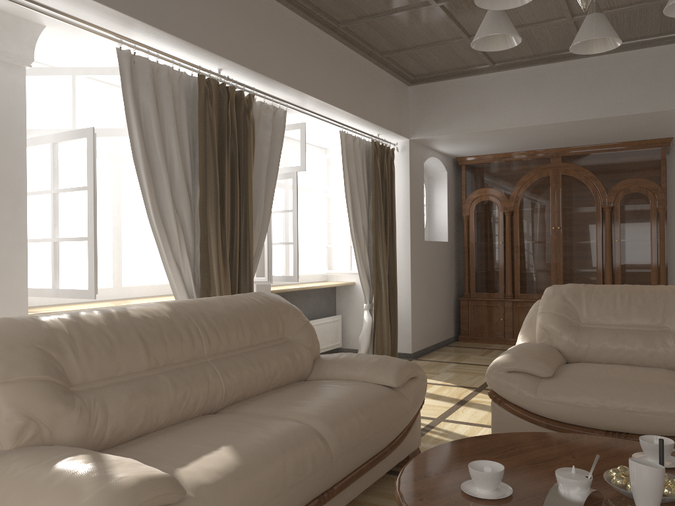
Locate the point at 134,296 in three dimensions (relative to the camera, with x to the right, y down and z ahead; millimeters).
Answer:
(-1458, 314, 4192)

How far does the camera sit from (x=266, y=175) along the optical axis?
13.6 feet

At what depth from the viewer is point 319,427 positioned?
2237 millimetres

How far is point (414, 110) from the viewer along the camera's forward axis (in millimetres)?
6079

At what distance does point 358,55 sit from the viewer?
5103 mm

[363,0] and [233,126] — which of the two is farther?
[363,0]

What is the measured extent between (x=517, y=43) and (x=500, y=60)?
377 cm

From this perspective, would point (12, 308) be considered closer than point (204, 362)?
No

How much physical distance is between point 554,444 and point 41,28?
10.2 ft

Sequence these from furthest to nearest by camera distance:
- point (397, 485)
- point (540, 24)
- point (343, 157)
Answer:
1. point (343, 157)
2. point (540, 24)
3. point (397, 485)

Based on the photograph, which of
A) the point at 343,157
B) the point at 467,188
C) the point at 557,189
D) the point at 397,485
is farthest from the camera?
the point at 467,188

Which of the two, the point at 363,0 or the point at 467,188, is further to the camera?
the point at 467,188

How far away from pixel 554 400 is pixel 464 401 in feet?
4.63

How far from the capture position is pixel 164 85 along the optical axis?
335cm

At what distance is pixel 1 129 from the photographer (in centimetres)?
289

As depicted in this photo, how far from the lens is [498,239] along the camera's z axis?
279 inches

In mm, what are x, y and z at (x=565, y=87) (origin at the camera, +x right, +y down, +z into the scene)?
(2093, -1519, 5357)

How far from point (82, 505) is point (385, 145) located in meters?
4.91

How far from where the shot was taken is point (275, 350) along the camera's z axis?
2.85 metres

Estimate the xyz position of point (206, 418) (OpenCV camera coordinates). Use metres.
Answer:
(-0.52, 0.65, 2.31)

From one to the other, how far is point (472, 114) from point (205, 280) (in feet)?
11.4

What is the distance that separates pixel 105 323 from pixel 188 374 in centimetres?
39

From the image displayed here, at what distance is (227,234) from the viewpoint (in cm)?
376
